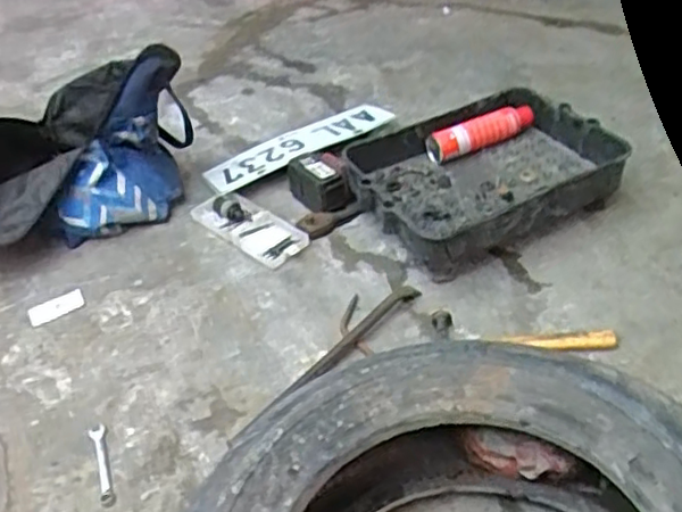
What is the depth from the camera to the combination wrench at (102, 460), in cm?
90.5
